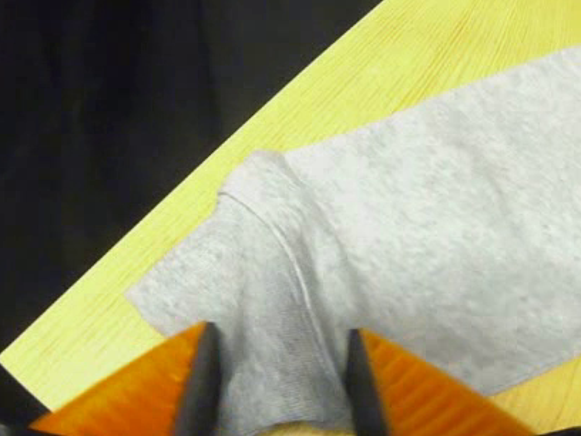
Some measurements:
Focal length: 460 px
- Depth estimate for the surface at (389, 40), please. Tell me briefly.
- Estimated at 301 mm.
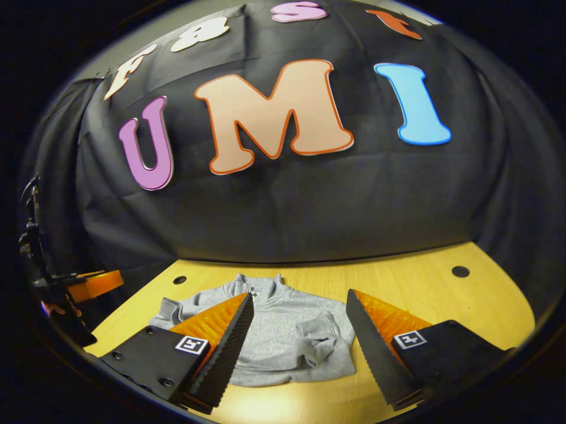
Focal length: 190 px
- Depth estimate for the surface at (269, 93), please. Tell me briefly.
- Estimated at 385 mm.
